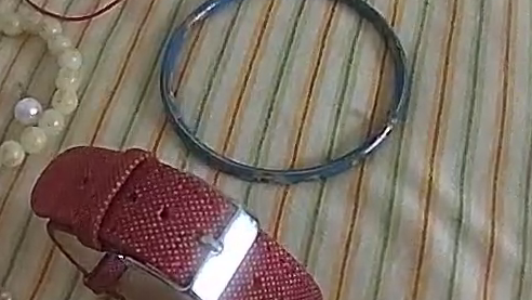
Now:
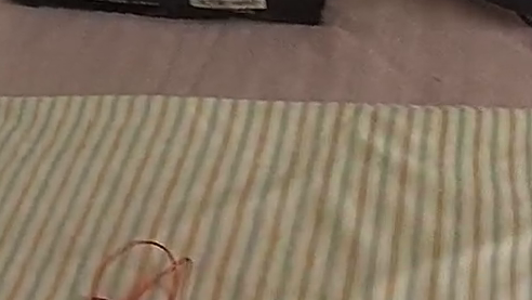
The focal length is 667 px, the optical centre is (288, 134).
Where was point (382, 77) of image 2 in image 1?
out of view
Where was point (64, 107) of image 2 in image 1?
out of view
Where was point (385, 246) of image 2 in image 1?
out of view
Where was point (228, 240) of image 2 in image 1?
out of view
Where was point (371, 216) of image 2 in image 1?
out of view
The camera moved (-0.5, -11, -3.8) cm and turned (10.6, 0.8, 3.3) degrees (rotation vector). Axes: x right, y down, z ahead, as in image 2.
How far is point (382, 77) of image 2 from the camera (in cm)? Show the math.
Same point in image 1: out of view, so can't triangulate
Depth: about 38.0 cm
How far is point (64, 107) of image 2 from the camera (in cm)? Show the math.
Same point in image 1: out of view, so can't triangulate
Depth: about 36.0 cm
